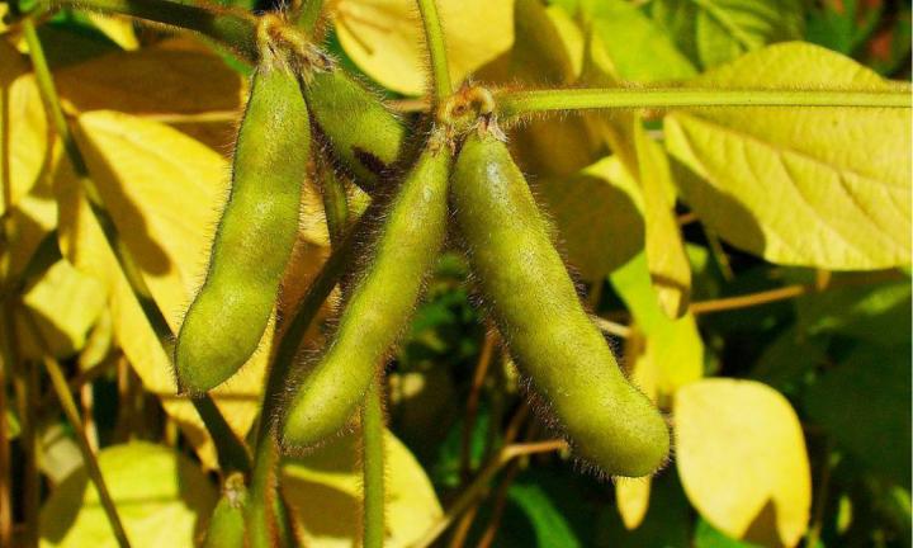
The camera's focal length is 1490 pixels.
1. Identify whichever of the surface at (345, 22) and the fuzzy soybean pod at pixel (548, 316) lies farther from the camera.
the surface at (345, 22)
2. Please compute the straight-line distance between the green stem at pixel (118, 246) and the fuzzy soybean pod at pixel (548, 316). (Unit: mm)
about 86 millimetres
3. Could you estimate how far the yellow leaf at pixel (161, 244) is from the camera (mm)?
about 254 millimetres
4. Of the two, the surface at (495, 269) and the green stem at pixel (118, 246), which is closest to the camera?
the surface at (495, 269)
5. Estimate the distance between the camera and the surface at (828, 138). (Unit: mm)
about 278 millimetres
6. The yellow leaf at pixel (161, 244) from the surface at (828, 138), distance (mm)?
about 124 millimetres
